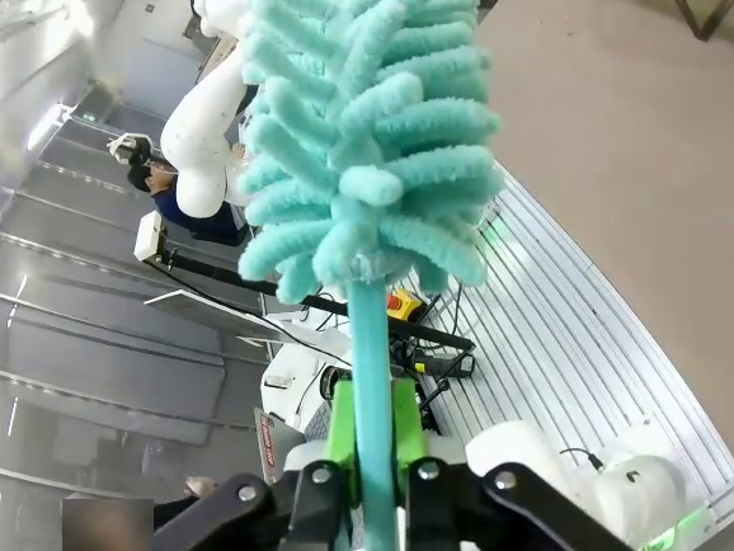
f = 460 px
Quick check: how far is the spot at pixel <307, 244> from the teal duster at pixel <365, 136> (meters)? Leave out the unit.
0.03
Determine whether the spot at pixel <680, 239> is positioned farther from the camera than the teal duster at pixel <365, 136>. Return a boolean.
True
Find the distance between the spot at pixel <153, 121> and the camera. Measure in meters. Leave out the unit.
5.79
